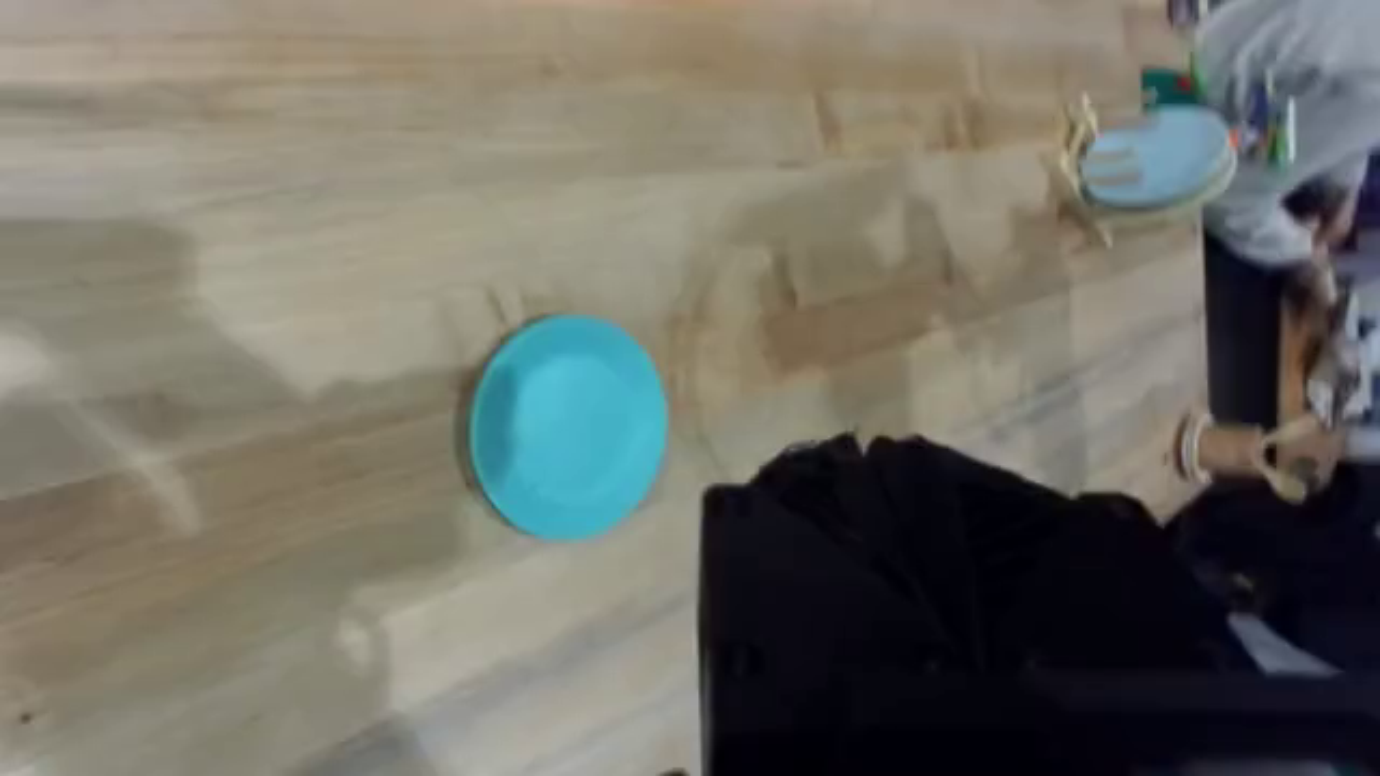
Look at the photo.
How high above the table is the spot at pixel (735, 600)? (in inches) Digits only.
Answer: 10.7
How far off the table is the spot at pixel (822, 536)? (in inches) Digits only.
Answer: 10.7
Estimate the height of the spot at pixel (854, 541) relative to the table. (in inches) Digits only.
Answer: 10.8
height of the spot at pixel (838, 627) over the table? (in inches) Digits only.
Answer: 11.2
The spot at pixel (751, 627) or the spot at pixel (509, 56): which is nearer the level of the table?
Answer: spot at pixel (509, 56)
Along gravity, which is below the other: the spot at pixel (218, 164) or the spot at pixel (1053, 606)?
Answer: spot at pixel (218, 164)
